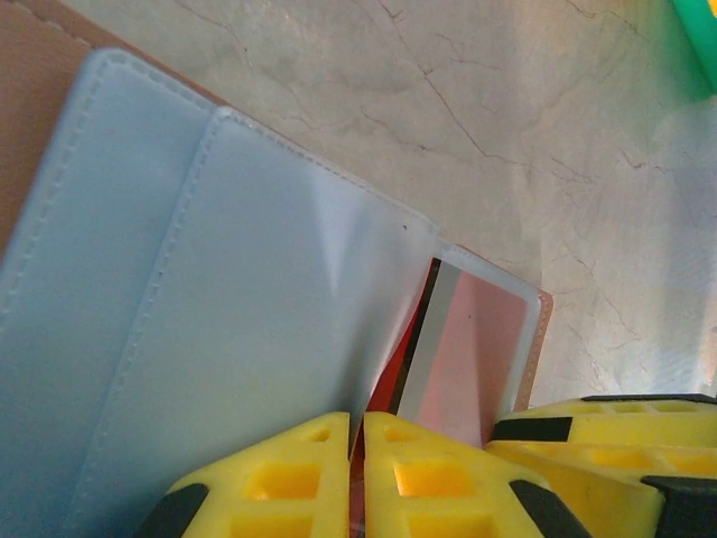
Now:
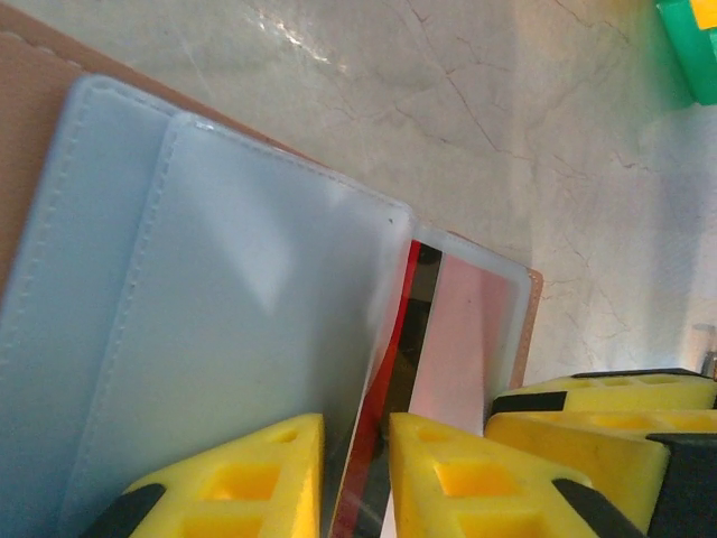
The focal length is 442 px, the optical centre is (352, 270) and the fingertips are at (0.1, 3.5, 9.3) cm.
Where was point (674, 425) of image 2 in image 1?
[675, 466]
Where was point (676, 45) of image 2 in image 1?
[691, 34]
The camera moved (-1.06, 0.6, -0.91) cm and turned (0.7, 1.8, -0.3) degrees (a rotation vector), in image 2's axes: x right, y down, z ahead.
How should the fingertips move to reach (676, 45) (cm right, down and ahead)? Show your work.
Same point in image 1: (691, 34)
Lens distortion: small
Without the rotation = (691, 34) rotated by (-0.7, -1.8, 0.3) degrees = (669, 48)
Parallax in x = 669 − 676 = -7 px, too small to triangulate
Estimated depth ≈ 21.2 cm
Right of the camera ≈ 15.8 cm
Down from the camera ≈ -10.9 cm
Offset = (right, down, depth) − fingertips = (15.8, -10.9, 21.2) − (0.1, 3.5, 9.3) = (15.7, -14.4, 11.9) cm
Between the fingers? no
